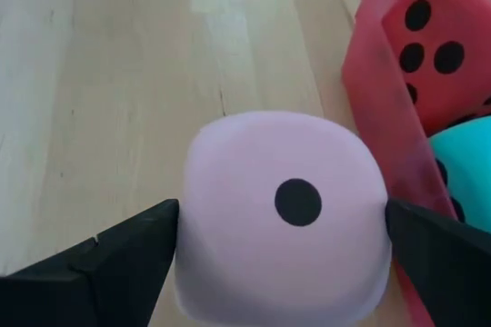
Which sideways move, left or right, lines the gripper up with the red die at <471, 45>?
Right

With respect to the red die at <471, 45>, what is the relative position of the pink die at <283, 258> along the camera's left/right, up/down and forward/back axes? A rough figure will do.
Left: 10 cm / down: 9 cm / back: 6 cm

